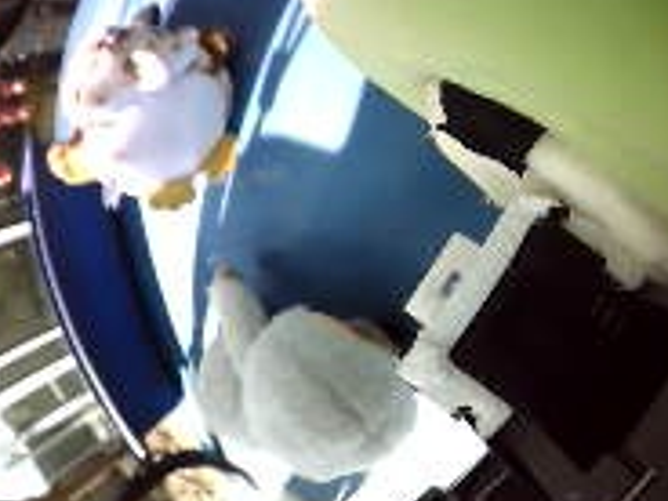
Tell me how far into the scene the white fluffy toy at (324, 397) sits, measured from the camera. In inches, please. about 3.4 inches
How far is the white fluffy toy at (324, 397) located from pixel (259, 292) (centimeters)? about 11.6 centimeters
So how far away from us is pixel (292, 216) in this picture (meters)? about 0.158 meters
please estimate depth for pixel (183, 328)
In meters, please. about 0.269 meters
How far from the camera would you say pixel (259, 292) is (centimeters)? about 18.9 centimeters
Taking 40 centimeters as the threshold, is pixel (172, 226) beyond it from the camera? no
